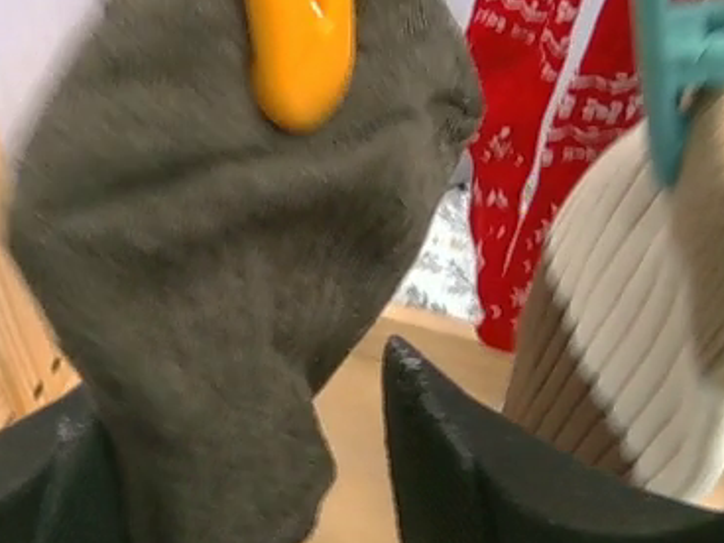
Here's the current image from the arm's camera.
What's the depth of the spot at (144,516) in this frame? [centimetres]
about 10.6 centimetres
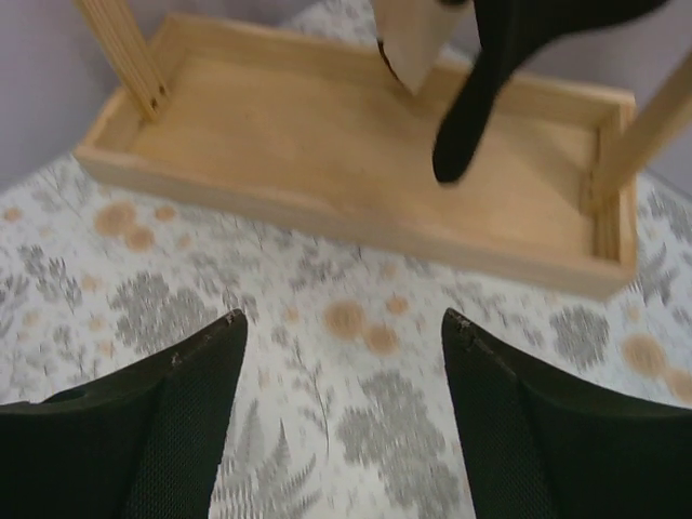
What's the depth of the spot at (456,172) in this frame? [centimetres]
about 27.7 centimetres
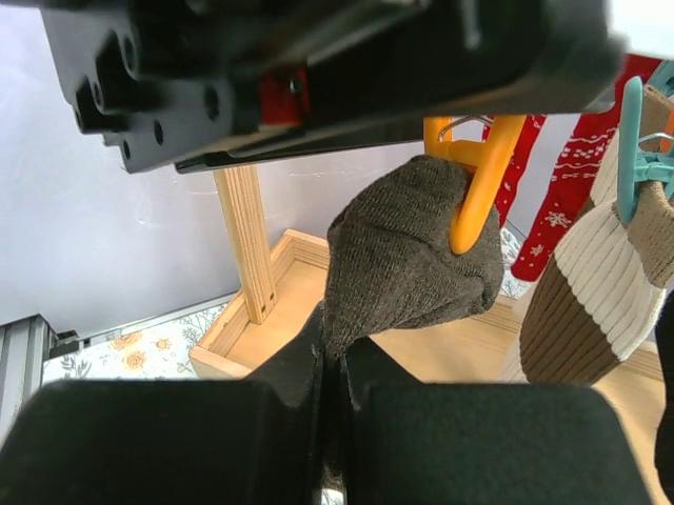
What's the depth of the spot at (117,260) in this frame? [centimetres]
about 54.2 centimetres
